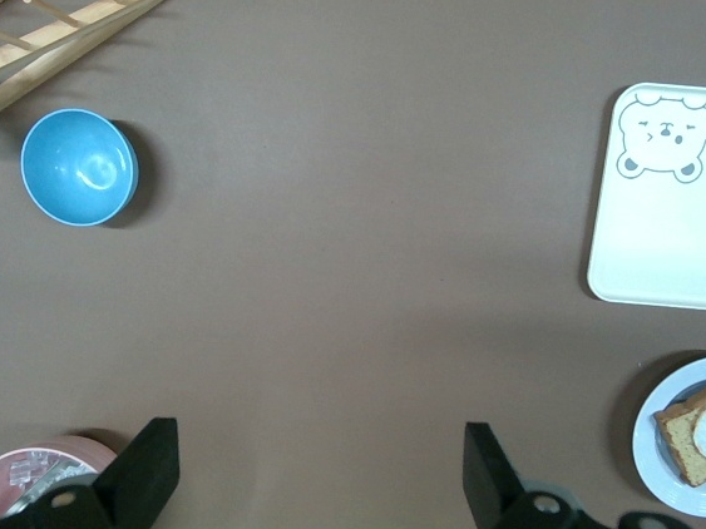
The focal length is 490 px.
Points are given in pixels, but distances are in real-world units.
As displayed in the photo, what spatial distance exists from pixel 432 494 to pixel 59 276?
58.1 cm

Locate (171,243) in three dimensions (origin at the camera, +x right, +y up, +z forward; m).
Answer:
(-0.235, 0.027, 0.626)

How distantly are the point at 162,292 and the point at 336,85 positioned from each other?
34.6 centimetres

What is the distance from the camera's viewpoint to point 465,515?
669 mm

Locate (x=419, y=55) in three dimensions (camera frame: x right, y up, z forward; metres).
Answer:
(0.080, 0.252, 0.585)

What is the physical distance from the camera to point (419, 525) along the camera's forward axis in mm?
673

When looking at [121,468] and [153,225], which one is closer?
[121,468]

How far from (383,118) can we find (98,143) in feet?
1.151

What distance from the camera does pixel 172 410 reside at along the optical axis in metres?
0.659

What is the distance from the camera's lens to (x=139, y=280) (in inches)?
24.97

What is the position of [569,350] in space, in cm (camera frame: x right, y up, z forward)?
(28.3, -11.2, 63.1)

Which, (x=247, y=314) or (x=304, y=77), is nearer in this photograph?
(x=304, y=77)

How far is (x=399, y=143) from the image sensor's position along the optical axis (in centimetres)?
60.0

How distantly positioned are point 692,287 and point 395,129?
427mm

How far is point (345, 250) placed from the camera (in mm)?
621

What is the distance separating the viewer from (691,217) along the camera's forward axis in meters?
0.600

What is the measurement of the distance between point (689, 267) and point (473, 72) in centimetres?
36.6

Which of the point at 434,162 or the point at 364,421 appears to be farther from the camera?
the point at 364,421

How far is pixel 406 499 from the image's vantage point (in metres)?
0.668

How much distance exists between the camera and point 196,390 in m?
0.654

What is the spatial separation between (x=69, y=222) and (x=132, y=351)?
0.187 metres
